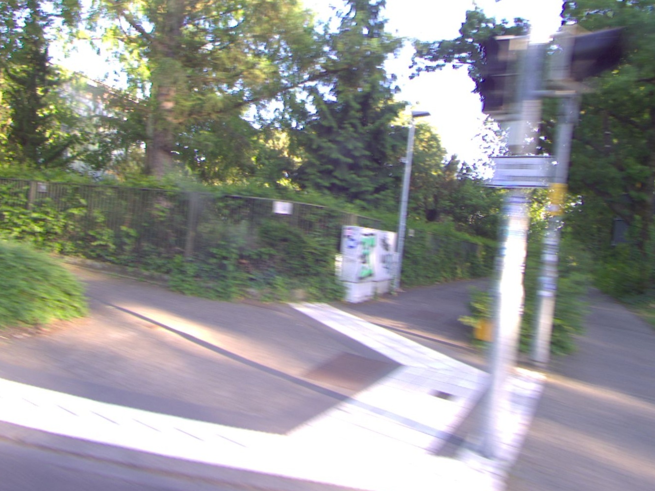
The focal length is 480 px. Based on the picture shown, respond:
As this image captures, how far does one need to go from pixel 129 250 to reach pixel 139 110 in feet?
11.1

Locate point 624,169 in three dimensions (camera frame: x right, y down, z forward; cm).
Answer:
(1206, -298, 2051)

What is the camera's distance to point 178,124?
465 inches

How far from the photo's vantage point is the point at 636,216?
2061 centimetres

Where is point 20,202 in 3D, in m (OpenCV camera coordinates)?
(-7.32, -0.99, 11.09)

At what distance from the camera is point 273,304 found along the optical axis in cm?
866

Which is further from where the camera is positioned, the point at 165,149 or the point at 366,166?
the point at 366,166

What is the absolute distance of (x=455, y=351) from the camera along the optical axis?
6.94 m

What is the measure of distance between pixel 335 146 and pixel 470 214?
2986cm

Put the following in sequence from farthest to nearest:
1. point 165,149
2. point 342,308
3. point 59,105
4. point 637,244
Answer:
point 59,105
point 637,244
point 165,149
point 342,308

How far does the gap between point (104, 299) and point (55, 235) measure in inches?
187

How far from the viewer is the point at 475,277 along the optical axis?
74.8 feet

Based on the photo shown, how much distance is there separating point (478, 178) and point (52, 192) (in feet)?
140

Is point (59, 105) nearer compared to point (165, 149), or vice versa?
point (165, 149)

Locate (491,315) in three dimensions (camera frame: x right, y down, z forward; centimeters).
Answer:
(251, 104, 760)

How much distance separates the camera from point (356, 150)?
15.7 m

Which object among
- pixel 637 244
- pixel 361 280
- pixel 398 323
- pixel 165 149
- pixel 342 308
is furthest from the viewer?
pixel 637 244

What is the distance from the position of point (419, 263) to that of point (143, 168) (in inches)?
653

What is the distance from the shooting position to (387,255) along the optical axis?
11.2m

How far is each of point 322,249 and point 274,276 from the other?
1.12 meters

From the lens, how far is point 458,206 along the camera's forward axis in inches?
1789

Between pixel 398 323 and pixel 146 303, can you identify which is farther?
pixel 398 323

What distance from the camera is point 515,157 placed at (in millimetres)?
3693
